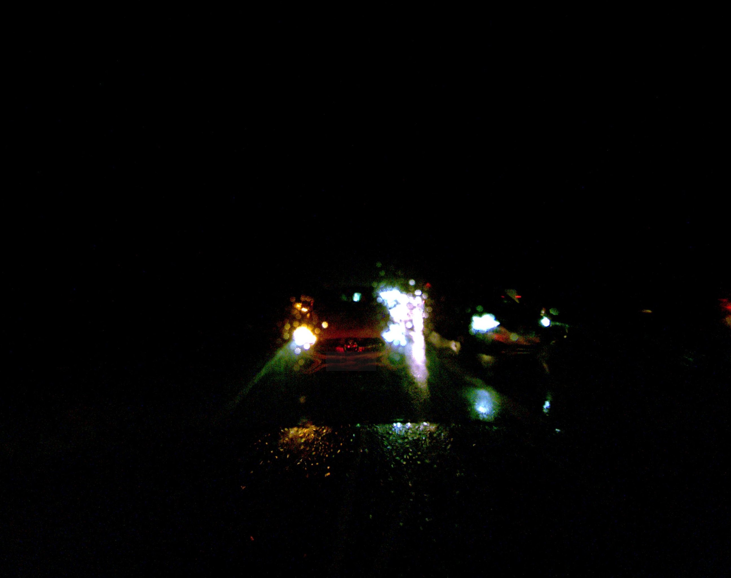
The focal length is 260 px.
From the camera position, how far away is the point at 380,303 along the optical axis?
5.42m

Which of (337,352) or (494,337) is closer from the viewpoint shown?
(337,352)

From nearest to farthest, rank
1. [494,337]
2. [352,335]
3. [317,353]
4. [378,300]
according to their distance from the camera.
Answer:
[317,353]
[352,335]
[494,337]
[378,300]

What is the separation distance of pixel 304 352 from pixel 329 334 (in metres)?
0.47

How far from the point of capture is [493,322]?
4.97 m

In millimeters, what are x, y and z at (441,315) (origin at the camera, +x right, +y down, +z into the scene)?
(1903, 599, 6557)

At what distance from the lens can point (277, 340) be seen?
24.7 ft

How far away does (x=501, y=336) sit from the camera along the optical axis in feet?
15.6

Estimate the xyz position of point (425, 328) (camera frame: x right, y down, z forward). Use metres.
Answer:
(1.85, 1.16, 8.02)

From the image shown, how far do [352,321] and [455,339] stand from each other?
8.47 feet

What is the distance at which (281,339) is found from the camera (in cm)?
748

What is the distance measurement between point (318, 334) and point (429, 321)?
4.30 metres

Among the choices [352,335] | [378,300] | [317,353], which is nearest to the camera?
[317,353]

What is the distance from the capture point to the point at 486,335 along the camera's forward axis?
4955mm

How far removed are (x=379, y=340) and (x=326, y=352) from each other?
814 millimetres

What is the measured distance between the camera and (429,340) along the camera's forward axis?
7457mm

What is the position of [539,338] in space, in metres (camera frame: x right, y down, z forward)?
(3.22, 0.88, 4.81)

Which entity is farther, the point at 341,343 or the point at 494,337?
the point at 494,337

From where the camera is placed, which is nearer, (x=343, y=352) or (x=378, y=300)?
(x=343, y=352)

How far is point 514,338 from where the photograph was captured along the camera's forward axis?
15.5ft

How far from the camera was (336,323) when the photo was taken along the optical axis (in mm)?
4548

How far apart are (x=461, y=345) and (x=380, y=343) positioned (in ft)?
8.06

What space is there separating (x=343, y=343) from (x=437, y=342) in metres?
4.34
